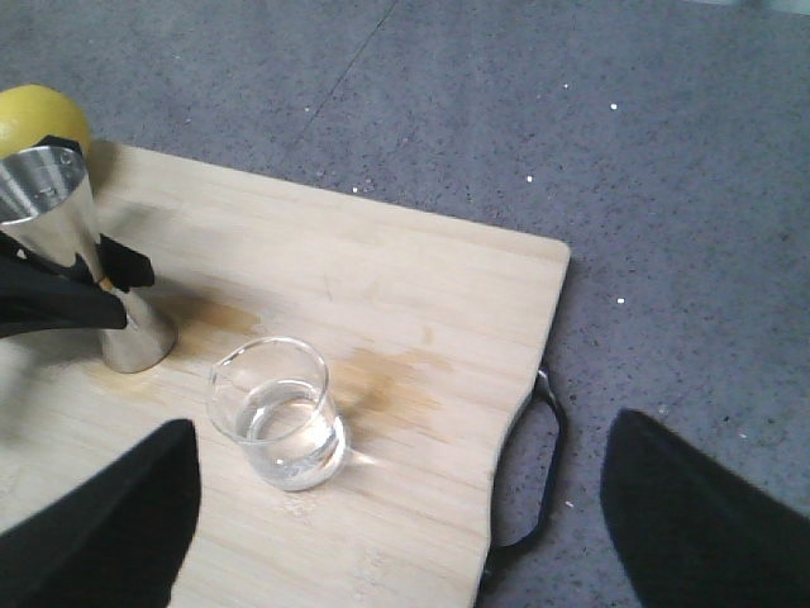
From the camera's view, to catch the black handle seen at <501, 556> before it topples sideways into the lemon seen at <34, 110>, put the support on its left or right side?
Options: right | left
left
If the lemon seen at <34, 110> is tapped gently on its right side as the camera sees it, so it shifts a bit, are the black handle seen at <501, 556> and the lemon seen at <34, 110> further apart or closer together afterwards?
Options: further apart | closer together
further apart
